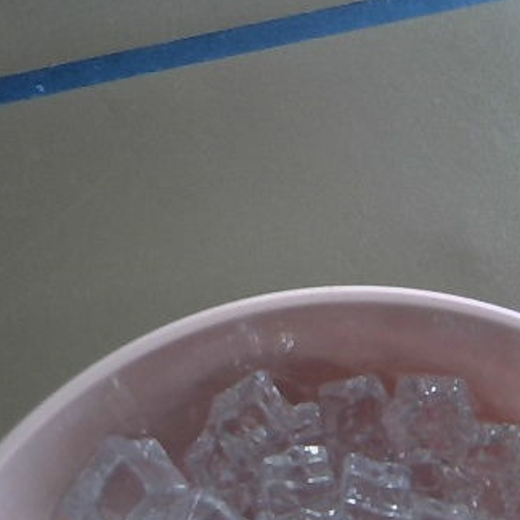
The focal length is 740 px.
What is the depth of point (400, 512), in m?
0.204
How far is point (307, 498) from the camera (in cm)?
20.6
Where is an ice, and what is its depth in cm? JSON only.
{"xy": [374, 493], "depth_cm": 20.6}
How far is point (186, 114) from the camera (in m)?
0.266
